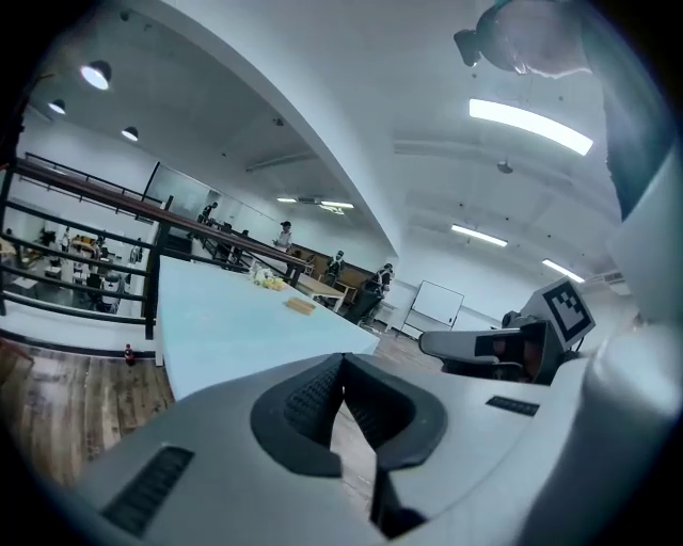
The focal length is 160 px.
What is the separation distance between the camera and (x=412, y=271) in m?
4.509

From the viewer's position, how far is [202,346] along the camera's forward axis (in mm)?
317

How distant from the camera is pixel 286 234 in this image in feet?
11.915

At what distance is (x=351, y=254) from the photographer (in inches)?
216.49

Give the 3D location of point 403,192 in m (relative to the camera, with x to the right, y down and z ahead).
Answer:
(1.462, -1.929, 3.306)

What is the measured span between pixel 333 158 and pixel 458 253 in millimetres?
4284

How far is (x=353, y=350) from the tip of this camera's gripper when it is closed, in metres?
0.659

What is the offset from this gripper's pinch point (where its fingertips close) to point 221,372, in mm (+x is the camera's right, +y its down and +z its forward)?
(-272, 162, 171)

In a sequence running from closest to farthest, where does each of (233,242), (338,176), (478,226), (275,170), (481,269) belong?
(233,242), (338,176), (478,226), (481,269), (275,170)

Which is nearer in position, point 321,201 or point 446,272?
point 446,272

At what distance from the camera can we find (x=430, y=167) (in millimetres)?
2381

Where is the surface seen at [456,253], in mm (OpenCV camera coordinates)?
(3314, -668, 4005)

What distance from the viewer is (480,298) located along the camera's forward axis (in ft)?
11.696

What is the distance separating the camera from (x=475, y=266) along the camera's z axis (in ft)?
12.237

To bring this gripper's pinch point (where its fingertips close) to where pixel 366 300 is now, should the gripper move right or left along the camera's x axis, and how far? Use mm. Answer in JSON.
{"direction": "right", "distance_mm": 288}

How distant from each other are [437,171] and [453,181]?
1.255 ft

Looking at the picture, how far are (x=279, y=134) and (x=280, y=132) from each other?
9.5 centimetres

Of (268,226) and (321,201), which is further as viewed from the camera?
(268,226)

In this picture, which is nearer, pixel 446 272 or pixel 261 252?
pixel 261 252

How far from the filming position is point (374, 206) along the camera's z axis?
2457 millimetres

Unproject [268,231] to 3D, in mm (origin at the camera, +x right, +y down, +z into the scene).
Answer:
(-3010, -1888, 6352)

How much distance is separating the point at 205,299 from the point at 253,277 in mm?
512

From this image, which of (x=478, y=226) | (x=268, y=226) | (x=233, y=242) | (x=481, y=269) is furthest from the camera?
(x=268, y=226)

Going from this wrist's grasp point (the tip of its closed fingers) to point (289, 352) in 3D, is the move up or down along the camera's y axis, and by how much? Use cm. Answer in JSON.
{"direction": "down", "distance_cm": 19.8}

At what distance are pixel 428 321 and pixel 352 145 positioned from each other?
14.466 feet

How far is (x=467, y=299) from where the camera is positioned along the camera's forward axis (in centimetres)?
371.5

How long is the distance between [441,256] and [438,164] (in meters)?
2.677
